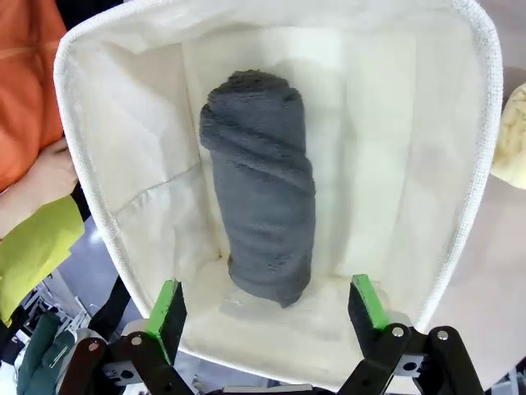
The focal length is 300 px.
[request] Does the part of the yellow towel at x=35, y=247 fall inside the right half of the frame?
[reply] no
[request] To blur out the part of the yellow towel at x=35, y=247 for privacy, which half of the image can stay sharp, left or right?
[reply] right
